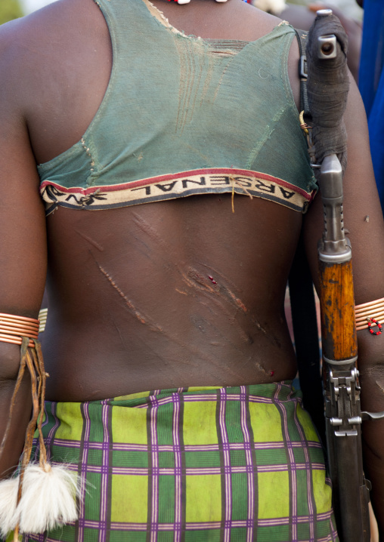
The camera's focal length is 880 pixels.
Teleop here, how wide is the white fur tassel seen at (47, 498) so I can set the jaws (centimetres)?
Around 8.4 centimetres, I'd say.
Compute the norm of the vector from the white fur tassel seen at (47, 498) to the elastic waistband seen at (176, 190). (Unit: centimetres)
Just about 37.9 centimetres.
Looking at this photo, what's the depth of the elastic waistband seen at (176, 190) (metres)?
It's 1.021 metres away.
